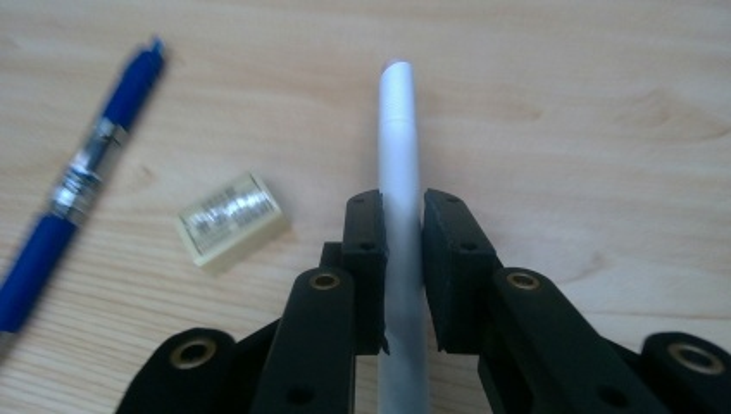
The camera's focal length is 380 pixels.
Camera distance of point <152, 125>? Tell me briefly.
About 16.2 cm from the camera.

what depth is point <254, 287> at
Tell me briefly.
Around 12.5 cm.

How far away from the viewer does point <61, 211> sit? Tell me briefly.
13.4 cm.

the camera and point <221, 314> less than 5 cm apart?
No

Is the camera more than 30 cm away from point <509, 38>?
No

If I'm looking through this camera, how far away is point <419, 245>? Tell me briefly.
About 10.1 cm from the camera.

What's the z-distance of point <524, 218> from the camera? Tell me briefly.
Estimated at 13.0 cm.

